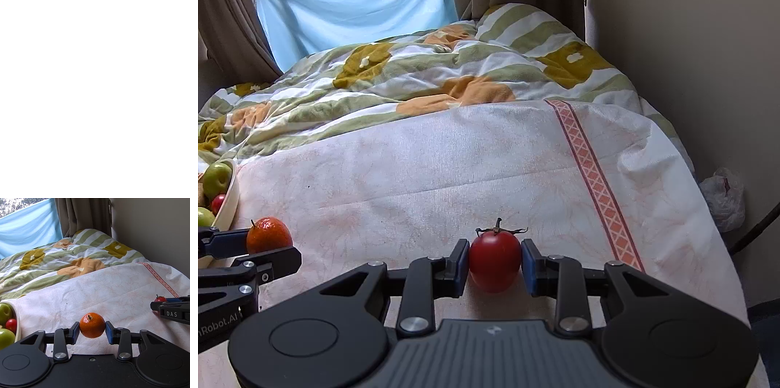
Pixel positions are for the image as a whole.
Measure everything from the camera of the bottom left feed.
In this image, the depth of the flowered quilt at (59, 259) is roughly 26.9 inches.
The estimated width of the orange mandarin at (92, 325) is 1.4 inches.
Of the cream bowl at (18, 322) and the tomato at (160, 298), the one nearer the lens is the cream bowl.
